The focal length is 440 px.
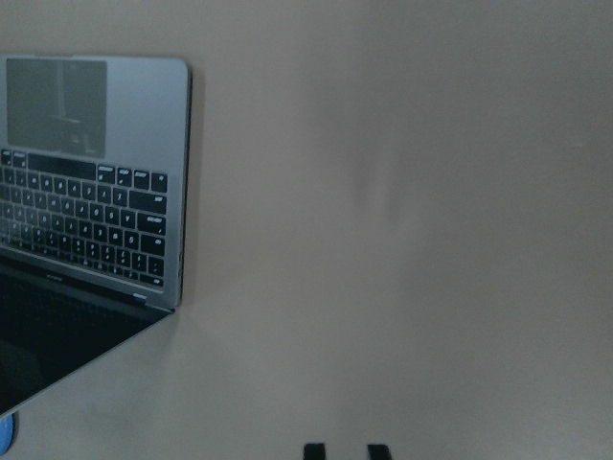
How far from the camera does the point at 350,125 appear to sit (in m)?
0.31

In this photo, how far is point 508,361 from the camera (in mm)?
288

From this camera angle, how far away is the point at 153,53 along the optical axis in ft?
1.20

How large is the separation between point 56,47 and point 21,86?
5.5 cm

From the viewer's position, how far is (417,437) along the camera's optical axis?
0.32 m

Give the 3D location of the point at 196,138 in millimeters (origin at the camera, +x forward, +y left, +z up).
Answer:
(362, 90, 74)

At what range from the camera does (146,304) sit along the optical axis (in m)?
0.40

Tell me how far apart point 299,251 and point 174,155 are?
0.13 meters

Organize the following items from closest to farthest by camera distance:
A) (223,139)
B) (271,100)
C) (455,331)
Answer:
(455,331) → (271,100) → (223,139)

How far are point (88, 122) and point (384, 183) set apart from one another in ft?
0.90

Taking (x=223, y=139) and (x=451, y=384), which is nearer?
(x=451, y=384)

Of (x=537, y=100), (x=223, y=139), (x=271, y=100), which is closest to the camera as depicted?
(x=537, y=100)

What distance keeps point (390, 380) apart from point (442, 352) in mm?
45

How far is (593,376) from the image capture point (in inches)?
10.59

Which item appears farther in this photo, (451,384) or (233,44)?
(233,44)

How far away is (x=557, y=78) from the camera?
25.5 cm

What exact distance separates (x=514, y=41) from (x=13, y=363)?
14.90 inches

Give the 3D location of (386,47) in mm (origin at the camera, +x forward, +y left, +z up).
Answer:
(291, -52, 119)

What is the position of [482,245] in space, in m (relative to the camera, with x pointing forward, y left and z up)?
(0.284, -0.112, -0.011)

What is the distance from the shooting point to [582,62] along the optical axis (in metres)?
0.25

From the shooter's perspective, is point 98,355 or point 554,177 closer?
point 554,177

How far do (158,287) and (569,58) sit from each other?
0.35 meters

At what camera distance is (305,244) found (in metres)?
0.34
